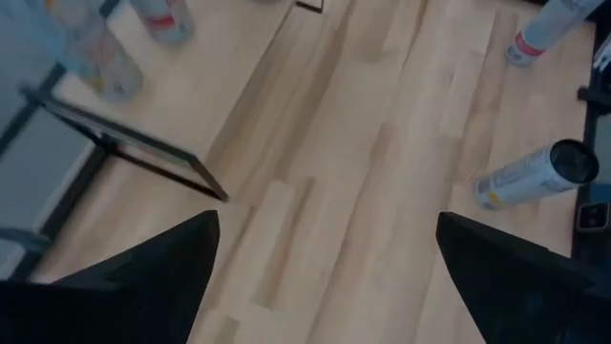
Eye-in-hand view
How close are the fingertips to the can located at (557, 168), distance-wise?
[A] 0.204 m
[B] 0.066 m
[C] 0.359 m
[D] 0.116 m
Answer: C
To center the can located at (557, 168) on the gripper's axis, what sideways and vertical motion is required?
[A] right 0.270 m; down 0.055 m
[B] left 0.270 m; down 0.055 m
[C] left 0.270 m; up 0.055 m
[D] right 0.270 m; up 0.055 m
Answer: A
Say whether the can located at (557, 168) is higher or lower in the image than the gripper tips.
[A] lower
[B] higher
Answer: B
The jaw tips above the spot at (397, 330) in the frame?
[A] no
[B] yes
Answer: B
